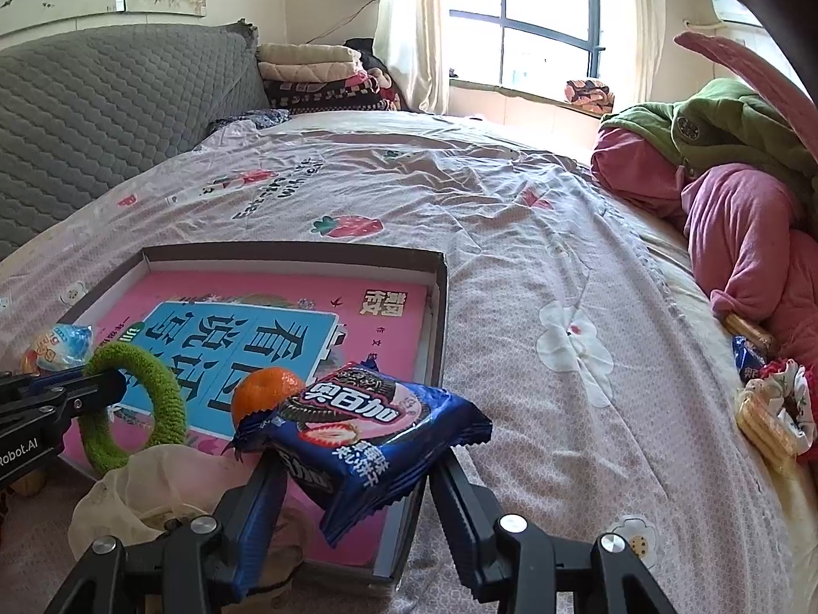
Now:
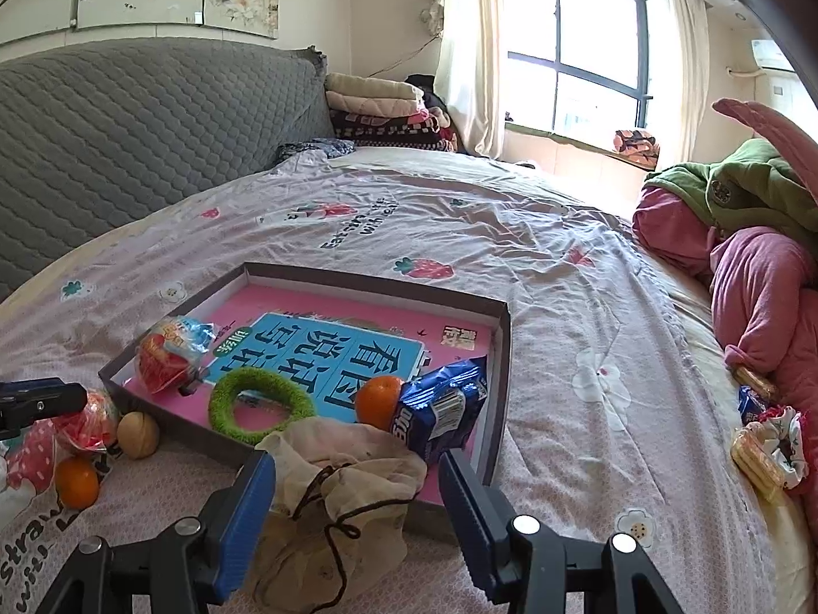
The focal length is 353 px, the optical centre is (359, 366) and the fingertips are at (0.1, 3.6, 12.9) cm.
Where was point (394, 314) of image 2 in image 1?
[305, 283]
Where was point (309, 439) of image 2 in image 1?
[149, 482]
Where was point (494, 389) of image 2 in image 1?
[428, 367]
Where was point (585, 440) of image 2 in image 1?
[560, 425]
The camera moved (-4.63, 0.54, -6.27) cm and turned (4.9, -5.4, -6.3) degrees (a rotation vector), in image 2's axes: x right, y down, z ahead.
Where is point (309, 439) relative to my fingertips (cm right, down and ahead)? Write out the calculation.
Same point in image 1: (149, 482)
Lens distortion: too large to triangulate
Depth ≈ 16.8 cm
Right of the camera = (x − centre x) × depth ÷ focal length = (309 − 359) × 16.8 ÷ 353 = -2.4 cm
Down from the camera = (y − centre y) × depth ÷ focal length = (439 − 366) × 16.8 ÷ 353 = 3.5 cm
Offset = (right, down, depth) − fingertips = (-2.4, 3.5, 16.8) − (0.1, 3.6, 12.9) = (-2.5, -0.1, 3.9) cm
Between the fingers? no
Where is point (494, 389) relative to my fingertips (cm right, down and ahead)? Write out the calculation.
Same point in image 1: (428, 367)
Lens distortion: too large to triangulate
Depth ≈ 25.1 cm
Right of the camera ≈ 10.1 cm
Down from the camera ≈ 1.8 cm
Offset = (right, down, depth) − fingertips = (10.1, 1.8, 25.1) − (0.1, 3.6, 12.9) = (10.0, -1.8, 12.2) cm
Between the fingers? no
